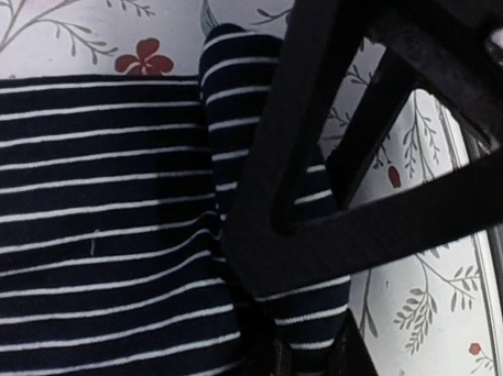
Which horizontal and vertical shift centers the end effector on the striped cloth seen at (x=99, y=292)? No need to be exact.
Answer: 51 mm to the left, then 19 mm up.
